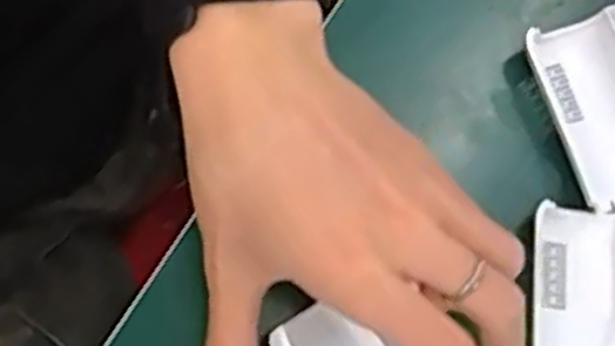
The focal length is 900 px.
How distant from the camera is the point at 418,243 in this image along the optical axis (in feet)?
0.985

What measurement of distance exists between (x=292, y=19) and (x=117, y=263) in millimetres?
288

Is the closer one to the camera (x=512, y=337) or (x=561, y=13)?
(x=512, y=337)

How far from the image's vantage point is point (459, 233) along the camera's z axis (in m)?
0.311

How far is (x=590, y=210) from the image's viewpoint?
1.193 feet

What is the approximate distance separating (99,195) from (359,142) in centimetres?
25.0

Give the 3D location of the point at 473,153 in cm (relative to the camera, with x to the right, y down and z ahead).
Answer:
(7.2, -0.9, 39.1)

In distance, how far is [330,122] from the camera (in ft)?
0.996

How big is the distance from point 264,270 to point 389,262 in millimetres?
42

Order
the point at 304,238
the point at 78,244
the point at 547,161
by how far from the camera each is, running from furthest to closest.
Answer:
the point at 78,244 → the point at 547,161 → the point at 304,238

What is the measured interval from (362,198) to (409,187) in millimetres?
20

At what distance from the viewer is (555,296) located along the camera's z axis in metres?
0.364

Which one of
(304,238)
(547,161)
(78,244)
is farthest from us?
(78,244)

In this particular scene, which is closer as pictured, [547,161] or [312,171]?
[312,171]

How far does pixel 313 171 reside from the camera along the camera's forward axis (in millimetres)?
292

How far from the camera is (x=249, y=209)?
297 mm

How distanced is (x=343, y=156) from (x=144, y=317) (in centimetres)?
12.0

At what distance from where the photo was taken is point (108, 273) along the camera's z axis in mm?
540

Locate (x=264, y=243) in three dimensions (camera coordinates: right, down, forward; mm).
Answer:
(-14, 23, 299)

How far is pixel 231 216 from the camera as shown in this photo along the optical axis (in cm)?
30.2

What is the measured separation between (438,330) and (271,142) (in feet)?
0.268

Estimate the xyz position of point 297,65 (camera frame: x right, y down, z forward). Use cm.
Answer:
(-0.3, -3.7, 30.7)

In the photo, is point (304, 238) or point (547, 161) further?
point (547, 161)
